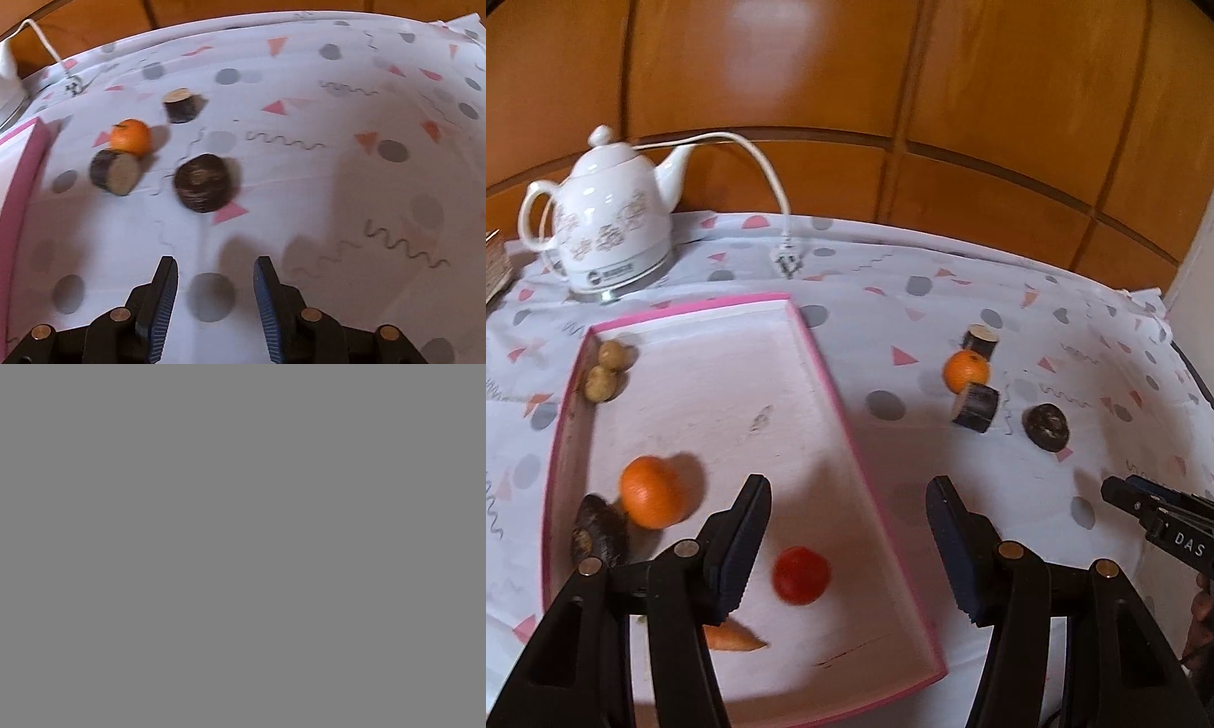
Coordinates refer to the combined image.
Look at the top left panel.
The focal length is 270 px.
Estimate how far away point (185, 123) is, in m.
0.264
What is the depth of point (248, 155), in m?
0.220
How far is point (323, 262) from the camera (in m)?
0.152
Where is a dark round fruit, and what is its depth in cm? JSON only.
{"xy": [206, 181], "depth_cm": 18.1}
